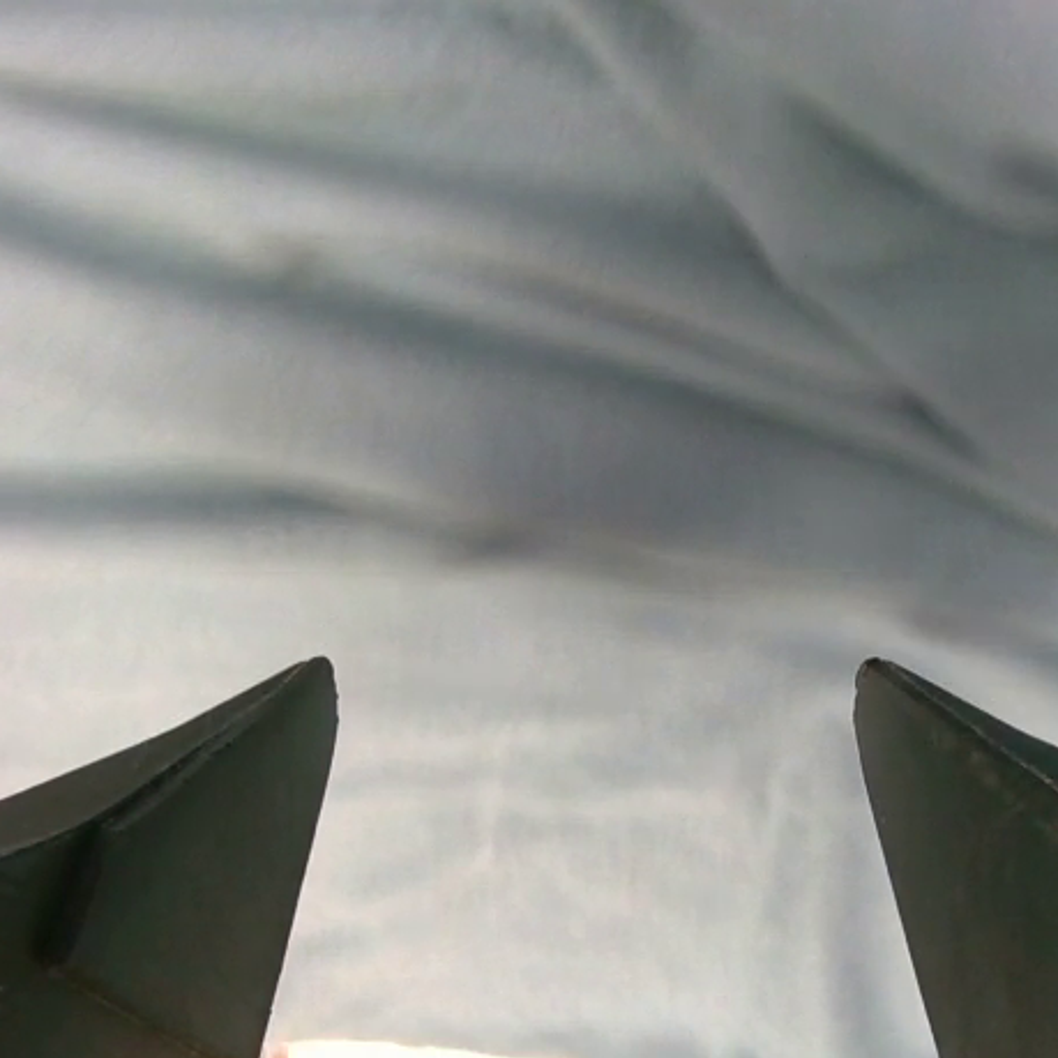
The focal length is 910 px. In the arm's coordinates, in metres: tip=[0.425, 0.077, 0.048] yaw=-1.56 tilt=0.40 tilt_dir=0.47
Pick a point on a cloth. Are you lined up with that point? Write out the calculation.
Cloth: at (600, 369)
Spot straight below the gripper: (625, 578)
Offset right in the image: about -0.005 m
Offset up in the image: about 0.042 m
Image right, in the arm's axes = (cos(yaw), sin(yaw)) = (cos(-1.56), sin(-1.56)) = (0.011, -1.000)
Image up, in the arm's axes = (-sin(yaw), cos(yaw)) = (1.000, 0.011)
Move = offset right * image right + offset up * image up = -0.005 * (0.011, -1.000) + 0.042 * (1.000, 0.011) = (0.042, 0.005) m
Target = tip + move = (0.425, 0.077) + (0.042, 0.005) = (0.467, 0.082) m
Distance to move = sqrt(0.042^2 + 0.005^2) = 0.042 m
Lined up (within 0.02 m)? 0.042 >= 0.02, so no
